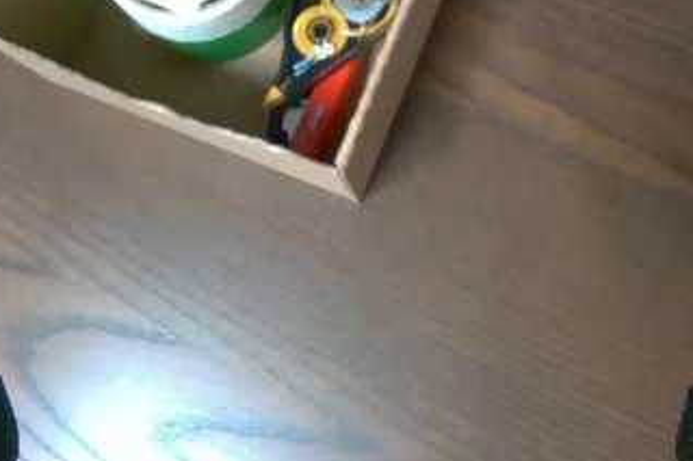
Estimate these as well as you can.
Q: What is the projected distance from the fingertips to the tape roll at 234,22 along the approach direction? (in metres)
A: about 0.264 m
Q: Side offset from my fingertips to the tape roll at 234,22? (in metres)
A: 0.053 m to the left
